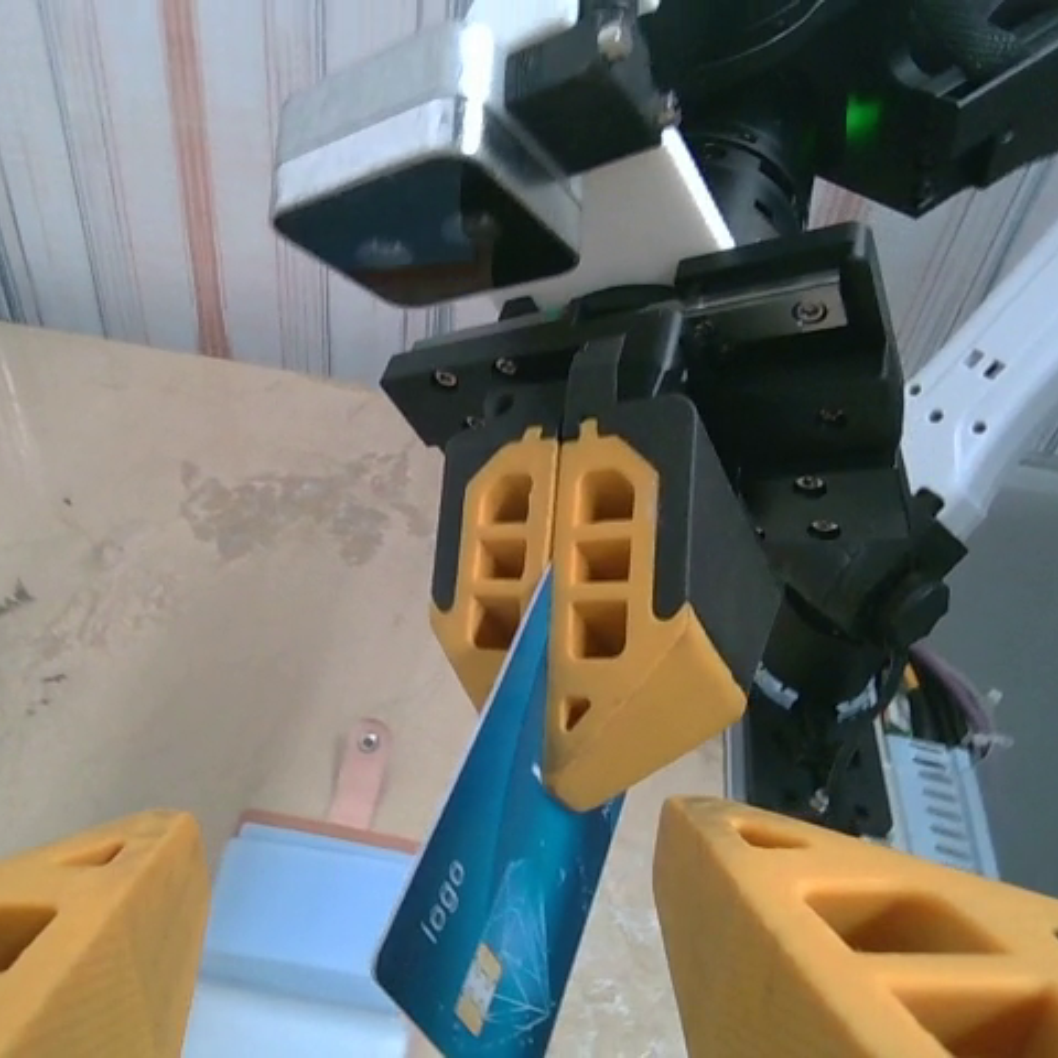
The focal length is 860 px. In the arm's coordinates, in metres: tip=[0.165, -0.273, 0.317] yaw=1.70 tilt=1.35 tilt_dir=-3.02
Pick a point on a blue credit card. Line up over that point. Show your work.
Blue credit card: at (474, 959)
Where the gripper would land: (411, 986)
Gap right in the picture ≈ 0.010 m
Gap up in the picture ≈ 0.008 m
Picture right, in the arm's axes = (cos(yaw), sin(yaw)) = (cos(1.70), sin(1.70)) = (-0.129, 0.992)
Picture up, in the arm's axes = (-sin(yaw), cos(yaw)) = (-0.992, -0.129)
Move = gap right × picture right + gap up × picture up = 0.010 × (-0.129, 0.992) + 0.008 × (-0.992, -0.129) = (-0.009, 0.009) m
Goal = tip + move = (0.165, -0.273) + (-0.009, 0.009) = (0.156, -0.264) m
Distance to move = √((-0.009)² + 0.009²) = 0.013 m
Lined up to begin with (within 0.02 m)? 0.013 < 0.02, so yes
